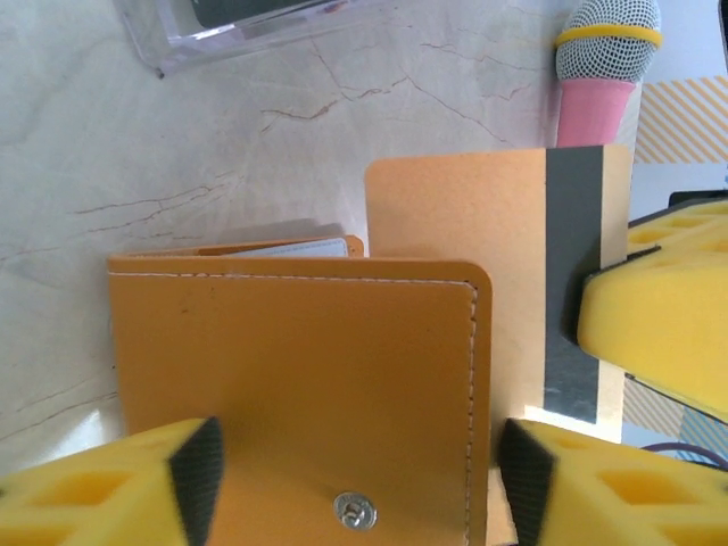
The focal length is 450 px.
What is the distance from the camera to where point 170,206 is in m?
0.106

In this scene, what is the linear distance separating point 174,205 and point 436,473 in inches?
3.24

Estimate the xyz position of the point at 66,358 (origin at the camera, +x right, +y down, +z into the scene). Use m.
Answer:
(-0.062, 0.018, 0.094)

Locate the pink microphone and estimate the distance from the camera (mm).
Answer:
[597, 108], 246 mm

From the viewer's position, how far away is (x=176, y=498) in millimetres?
72

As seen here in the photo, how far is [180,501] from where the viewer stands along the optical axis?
7.4 centimetres

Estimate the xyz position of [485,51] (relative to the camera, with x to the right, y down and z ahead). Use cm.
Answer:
(5.9, -10.2, 20.4)

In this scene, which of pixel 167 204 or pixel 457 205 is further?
pixel 167 204

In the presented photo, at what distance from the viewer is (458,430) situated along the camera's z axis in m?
0.074

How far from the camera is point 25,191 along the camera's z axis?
8.4 centimetres

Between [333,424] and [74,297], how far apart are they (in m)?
0.061

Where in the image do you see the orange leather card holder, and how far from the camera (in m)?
(297,365), 0.081 m

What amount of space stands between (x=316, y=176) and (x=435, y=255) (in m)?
0.070

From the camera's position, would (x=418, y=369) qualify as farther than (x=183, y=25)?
No

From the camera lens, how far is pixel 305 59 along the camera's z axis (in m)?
0.128

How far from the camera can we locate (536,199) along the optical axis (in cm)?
8.3

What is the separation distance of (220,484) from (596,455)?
7.2 cm

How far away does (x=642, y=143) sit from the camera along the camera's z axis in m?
0.520

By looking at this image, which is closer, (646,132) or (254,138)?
(254,138)
